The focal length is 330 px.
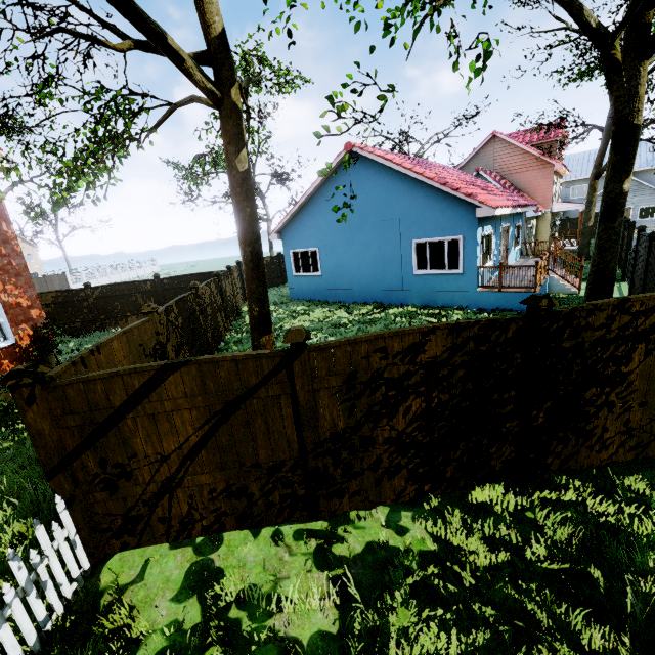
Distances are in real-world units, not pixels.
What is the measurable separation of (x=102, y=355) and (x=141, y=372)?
1.70 metres

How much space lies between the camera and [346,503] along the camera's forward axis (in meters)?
4.31

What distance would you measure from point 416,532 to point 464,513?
2.16 ft

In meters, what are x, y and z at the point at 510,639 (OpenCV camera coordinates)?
(1.63, 2.78, 2.92)

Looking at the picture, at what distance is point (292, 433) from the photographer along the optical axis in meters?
3.95

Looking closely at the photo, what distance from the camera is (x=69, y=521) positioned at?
3682mm

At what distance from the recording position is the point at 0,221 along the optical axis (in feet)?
31.9

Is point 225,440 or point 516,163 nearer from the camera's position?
point 225,440

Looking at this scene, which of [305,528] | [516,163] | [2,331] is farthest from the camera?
[516,163]

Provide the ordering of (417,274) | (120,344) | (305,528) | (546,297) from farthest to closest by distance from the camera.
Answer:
1. (417,274)
2. (120,344)
3. (305,528)
4. (546,297)

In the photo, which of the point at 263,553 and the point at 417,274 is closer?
the point at 263,553

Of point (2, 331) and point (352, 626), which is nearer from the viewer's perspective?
point (352, 626)

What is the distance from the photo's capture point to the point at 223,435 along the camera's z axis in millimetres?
3854

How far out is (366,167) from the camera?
1374 centimetres

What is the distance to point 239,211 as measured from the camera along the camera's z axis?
6.23 meters

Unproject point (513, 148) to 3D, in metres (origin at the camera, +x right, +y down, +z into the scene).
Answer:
(14.20, -13.65, 25.03)

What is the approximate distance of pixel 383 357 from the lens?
382 centimetres

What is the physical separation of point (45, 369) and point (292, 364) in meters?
2.60

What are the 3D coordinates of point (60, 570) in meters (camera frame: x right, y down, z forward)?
(-2.83, 2.58, 3.47)

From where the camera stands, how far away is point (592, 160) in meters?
39.0

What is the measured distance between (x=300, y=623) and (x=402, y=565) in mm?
1182

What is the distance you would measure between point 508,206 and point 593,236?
26979 millimetres

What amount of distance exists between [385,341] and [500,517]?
260 cm
